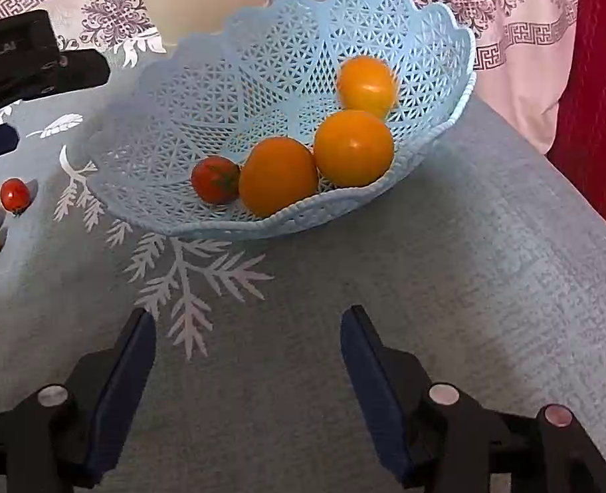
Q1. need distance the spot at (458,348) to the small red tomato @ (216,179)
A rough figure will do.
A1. 0.14 m

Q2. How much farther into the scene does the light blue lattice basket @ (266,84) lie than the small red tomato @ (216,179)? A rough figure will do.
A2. 0.07 m

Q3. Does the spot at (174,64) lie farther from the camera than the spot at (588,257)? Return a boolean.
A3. true

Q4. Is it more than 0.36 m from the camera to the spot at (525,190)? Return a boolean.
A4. false

